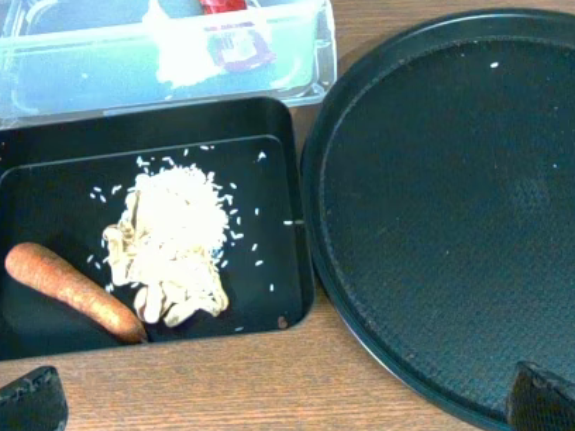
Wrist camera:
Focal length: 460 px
Estimate how far from the lens the spot at (200, 340) is.
[A] 15.2 centimetres
[B] 32.4 centimetres
[B]
In this picture, how far from the camera is the spot at (193, 419)?
[A] 19.9 centimetres
[B] 30.8 centimetres
[B]
Work out which of the spot at (199, 416) and the spot at (405, 211) is closer to the camera.
[A] the spot at (405, 211)
[B] the spot at (199, 416)
[B]
Estimate the camera's range to the spot at (217, 140).
[A] 39.8 centimetres
[B] 71.4 centimetres
[C] 22.1 centimetres
[D] 128.4 centimetres
[A]
what depth is the spot at (243, 59) at
[A] 36.9 centimetres
[B] 17.8 centimetres
[A]
Range to the spot at (258, 237)?
[A] 18.2 centimetres
[B] 35.8 centimetres
[B]
What is the Euclidean distance between the spot at (193, 419) and the spot at (217, 140)?
[A] 22.3 centimetres
[B] 5.3 centimetres
[C] 8.6 centimetres
[D] 13.8 centimetres
[A]
